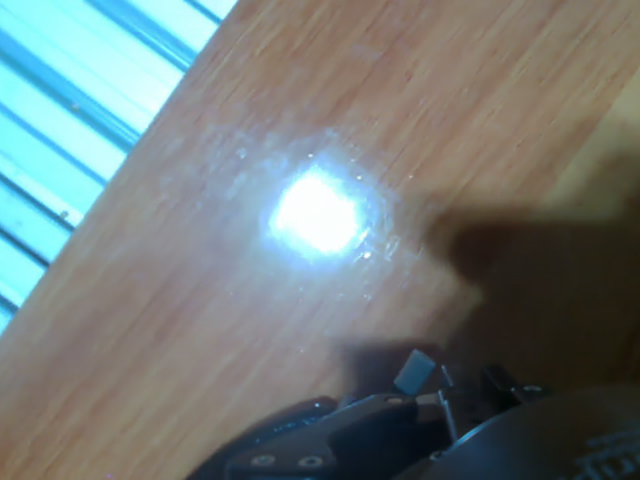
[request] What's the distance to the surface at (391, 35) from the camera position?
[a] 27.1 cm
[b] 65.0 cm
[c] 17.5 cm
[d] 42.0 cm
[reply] [a] 27.1 cm
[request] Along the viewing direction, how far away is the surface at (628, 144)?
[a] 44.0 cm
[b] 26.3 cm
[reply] [b] 26.3 cm
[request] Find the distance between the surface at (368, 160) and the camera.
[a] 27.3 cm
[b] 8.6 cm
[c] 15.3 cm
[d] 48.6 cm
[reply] [a] 27.3 cm
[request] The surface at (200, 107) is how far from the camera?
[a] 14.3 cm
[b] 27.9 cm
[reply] [b] 27.9 cm
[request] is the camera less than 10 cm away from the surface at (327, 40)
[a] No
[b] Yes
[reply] [a] No
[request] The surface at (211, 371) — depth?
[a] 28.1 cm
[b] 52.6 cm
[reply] [a] 28.1 cm
